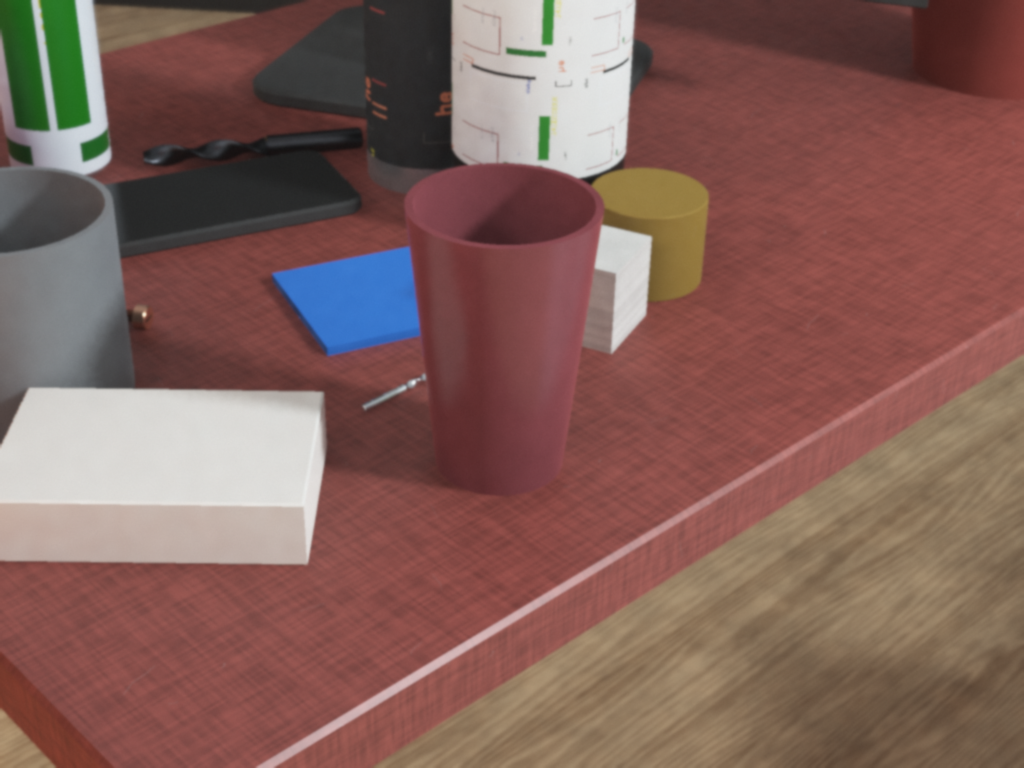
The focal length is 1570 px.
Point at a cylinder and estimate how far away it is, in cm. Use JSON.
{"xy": [662, 219], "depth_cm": 71.9}
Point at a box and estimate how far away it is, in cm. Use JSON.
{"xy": [162, 476], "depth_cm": 56.6}
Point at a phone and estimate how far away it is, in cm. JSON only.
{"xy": [228, 201], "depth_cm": 80.6}
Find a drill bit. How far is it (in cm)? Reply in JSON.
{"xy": [391, 394], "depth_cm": 66.2}
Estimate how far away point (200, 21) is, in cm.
368.1
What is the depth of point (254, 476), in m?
0.568
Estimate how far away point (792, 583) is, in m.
1.958
